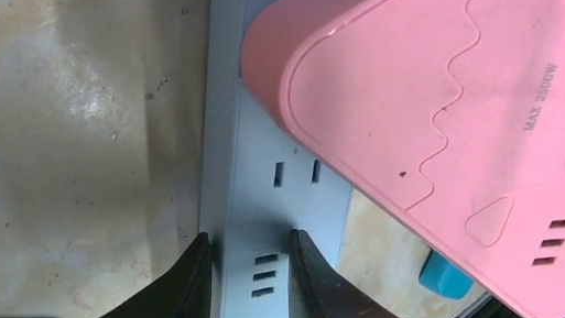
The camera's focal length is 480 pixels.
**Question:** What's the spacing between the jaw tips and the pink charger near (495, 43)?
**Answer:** The Euclidean distance from the gripper fingertips to the pink charger near (495, 43) is 0.087 metres.

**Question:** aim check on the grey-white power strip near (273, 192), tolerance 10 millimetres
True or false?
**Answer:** False

